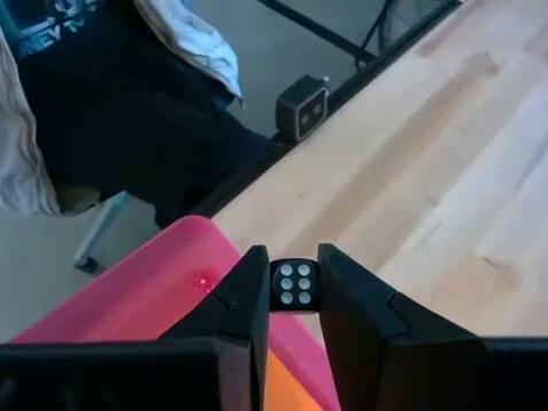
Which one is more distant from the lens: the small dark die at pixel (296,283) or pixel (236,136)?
pixel (236,136)
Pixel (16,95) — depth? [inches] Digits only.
23.8
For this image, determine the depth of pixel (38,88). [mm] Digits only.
638
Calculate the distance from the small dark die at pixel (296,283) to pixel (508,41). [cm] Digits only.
50.7
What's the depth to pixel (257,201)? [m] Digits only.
0.351
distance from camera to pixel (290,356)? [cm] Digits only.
27.7
